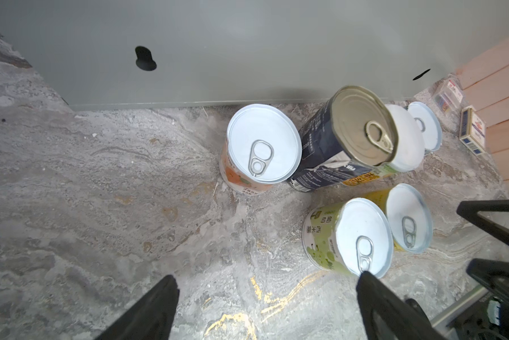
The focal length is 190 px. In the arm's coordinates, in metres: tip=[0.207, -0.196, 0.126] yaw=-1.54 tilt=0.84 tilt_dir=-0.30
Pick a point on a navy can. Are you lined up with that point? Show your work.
Navy can: at (348, 135)
Going straight down, the gripper lands at: (226, 262)
Error right in the image ≈ 0.078 m
Error up in the image ≈ 0.097 m
Image right, in the arm's axes = (cos(yaw), sin(yaw)) = (cos(-1.54), sin(-1.54)) = (0.031, -1.000)
Image up, in the arm's axes = (-sin(yaw), cos(yaw)) = (1.000, 0.031)
Move = error right × image right + error up × image up = 0.078 × (0.031, -1.000) + 0.097 × (1.000, 0.031) = (0.099, -0.075) m
Target = tip + move = (0.207, -0.196) + (0.099, -0.075) = (0.306, -0.271) m
Length of the move = √(0.099² + (-0.075)²) = 0.124 m
Lined up (within 0.02 m)? 0.124 ≥ 0.02, so no
